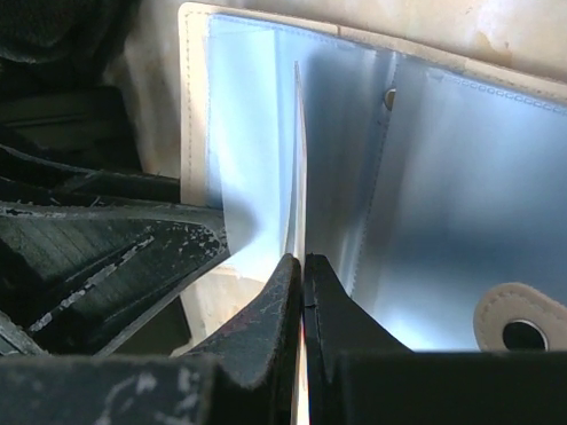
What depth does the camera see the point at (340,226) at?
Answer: 16.0 centimeters
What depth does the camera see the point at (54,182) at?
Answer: 18.1 centimeters
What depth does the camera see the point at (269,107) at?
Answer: 16.3 centimeters
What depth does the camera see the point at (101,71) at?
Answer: 28.0 centimeters
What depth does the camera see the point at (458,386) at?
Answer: 3.2 centimeters
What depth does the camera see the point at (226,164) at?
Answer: 17.7 centimeters
